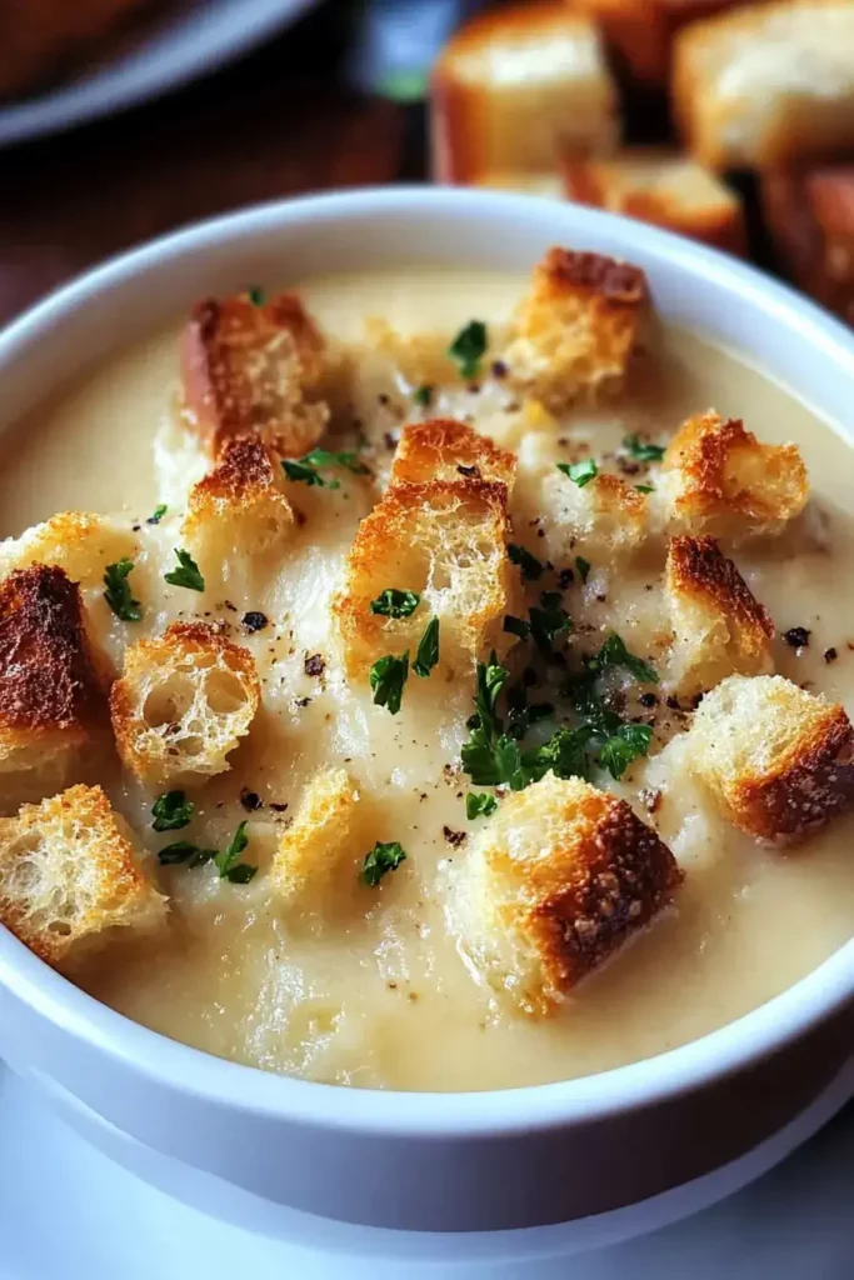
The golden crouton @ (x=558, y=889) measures 23 mm across.
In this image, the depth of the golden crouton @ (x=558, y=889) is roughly 275 mm.
